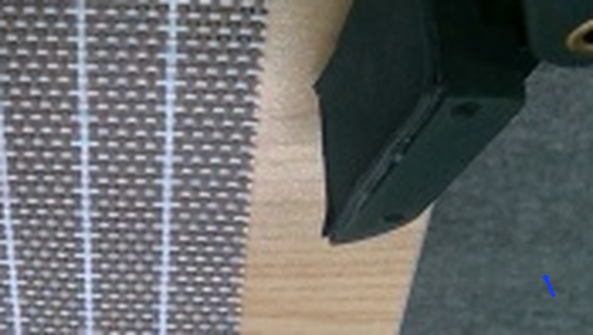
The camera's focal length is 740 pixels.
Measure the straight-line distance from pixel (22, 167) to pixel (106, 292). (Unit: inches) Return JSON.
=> {"result_in": 1.0}
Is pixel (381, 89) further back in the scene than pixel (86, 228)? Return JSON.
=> {"result": false}
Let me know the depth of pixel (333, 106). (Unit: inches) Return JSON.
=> {"result_in": 3.7}
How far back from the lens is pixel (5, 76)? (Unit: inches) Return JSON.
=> {"result_in": 4.1}
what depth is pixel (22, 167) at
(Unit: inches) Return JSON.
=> {"result_in": 4.3}
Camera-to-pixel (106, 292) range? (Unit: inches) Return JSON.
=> {"result_in": 4.8}
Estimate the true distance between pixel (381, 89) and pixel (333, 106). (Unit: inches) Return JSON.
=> {"result_in": 0.6}
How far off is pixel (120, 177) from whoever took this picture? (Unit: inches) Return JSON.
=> {"result_in": 4.4}
